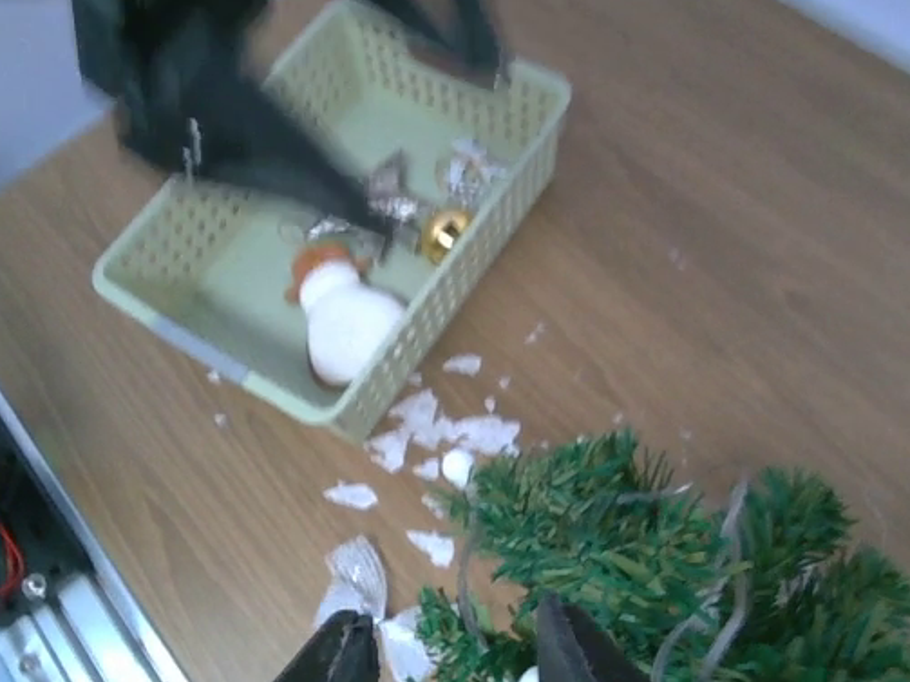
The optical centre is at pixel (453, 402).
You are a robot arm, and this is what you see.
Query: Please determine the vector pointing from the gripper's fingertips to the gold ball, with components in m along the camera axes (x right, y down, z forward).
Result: -0.007, -0.156, 0.405
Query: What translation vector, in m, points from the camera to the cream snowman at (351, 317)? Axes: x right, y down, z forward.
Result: -0.071, -0.059, 0.495
